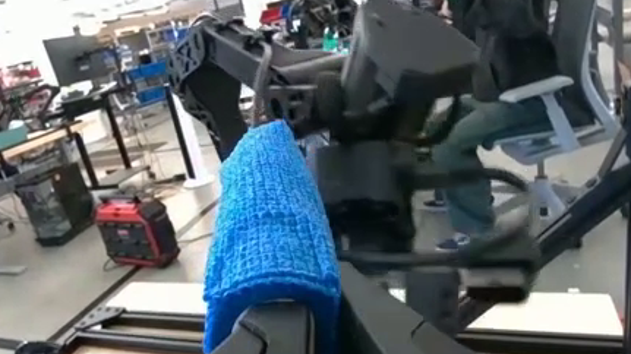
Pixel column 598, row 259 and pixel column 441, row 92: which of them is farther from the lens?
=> pixel column 598, row 259
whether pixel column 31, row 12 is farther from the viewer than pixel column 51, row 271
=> yes
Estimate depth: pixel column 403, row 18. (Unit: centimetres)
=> ~30 cm
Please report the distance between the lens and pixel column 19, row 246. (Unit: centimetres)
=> ~352 cm
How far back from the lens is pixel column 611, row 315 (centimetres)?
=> ~56 cm
